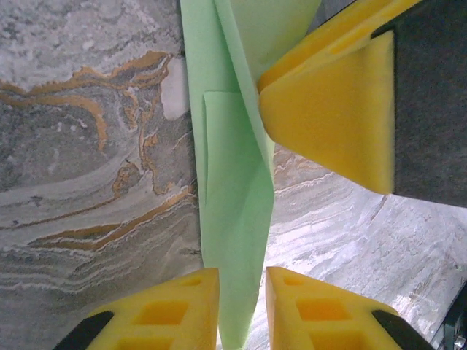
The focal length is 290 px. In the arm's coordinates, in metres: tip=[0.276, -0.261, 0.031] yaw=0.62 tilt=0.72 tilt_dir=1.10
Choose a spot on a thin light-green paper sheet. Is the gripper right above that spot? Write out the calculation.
Thin light-green paper sheet: pixel (236, 38)
Spot straight below the gripper: (213, 265)
Offset right in the picture ≈ 0.006 m
Offset up in the picture ≈ 0.078 m
Picture right, in the arm's axes = (cos(yaw), sin(yaw)) = (cos(0.62), sin(0.62)) = (0.814, 0.581)
Picture up, in the arm's axes = (-sin(yaw), cos(yaw)) = (-0.581, 0.814)
Move = offset right × picture right + offset up × picture up = 0.006 × (0.814, 0.581) + 0.078 × (-0.581, 0.814) = (-0.040, 0.067) m
Goal = tip + move = (0.276, -0.261) + (-0.040, 0.067) = (0.236, -0.194) m
Length of the move = √((-0.040)² + 0.067²) = 0.078 m
Lined up (within 0.02 m)? 0.078 ≥ 0.02, so no
